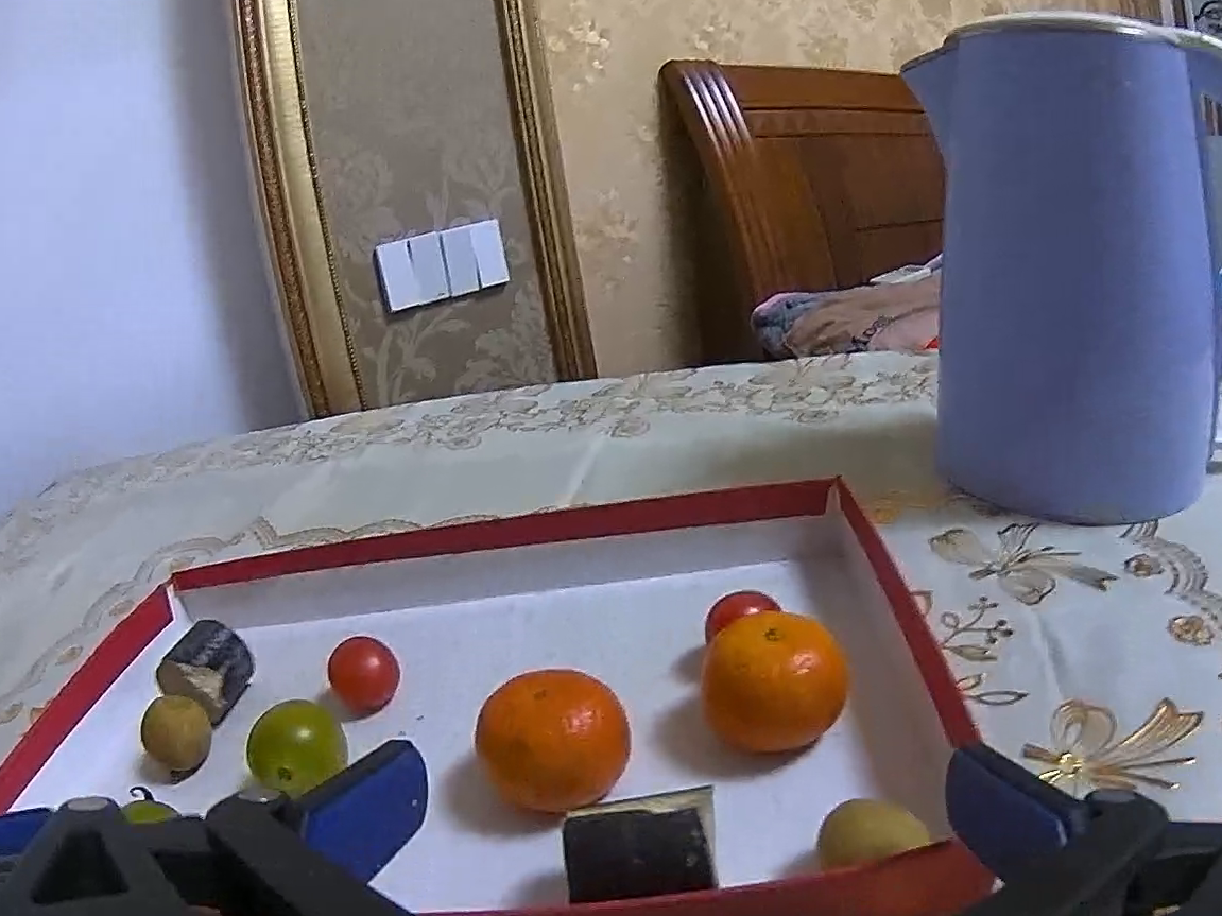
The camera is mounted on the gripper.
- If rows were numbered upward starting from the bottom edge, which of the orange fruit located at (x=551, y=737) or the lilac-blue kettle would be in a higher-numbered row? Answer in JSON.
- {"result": "the lilac-blue kettle"}
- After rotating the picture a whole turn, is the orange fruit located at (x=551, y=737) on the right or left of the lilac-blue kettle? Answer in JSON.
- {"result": "left"}
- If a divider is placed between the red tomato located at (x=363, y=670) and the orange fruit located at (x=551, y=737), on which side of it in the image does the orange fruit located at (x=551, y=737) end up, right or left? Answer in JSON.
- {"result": "right"}
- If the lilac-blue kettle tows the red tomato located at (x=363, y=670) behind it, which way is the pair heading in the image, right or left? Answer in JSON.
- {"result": "right"}
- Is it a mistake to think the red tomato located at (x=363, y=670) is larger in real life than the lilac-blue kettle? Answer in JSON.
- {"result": "yes"}
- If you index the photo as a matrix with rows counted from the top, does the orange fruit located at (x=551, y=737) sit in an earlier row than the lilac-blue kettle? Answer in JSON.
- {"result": "no"}
